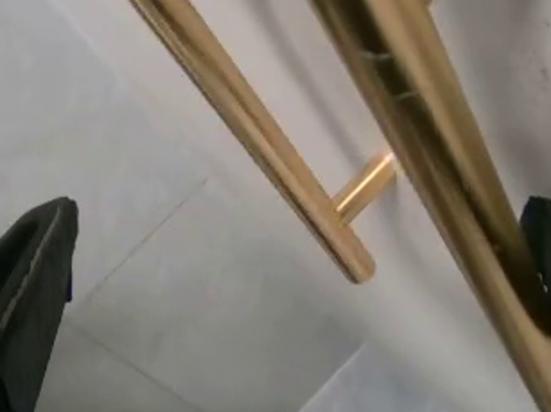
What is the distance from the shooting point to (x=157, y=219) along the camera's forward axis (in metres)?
0.60

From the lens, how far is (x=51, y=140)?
0.51 metres

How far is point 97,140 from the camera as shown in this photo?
20.91 inches

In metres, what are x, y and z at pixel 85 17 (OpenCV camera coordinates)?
(-0.143, -0.142, 0.444)

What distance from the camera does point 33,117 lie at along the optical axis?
497 mm

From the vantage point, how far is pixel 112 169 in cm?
55.2

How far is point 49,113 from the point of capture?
1.644 feet

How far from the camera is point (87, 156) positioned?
1.757ft

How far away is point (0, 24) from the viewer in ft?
1.48

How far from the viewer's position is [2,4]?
0.45 metres
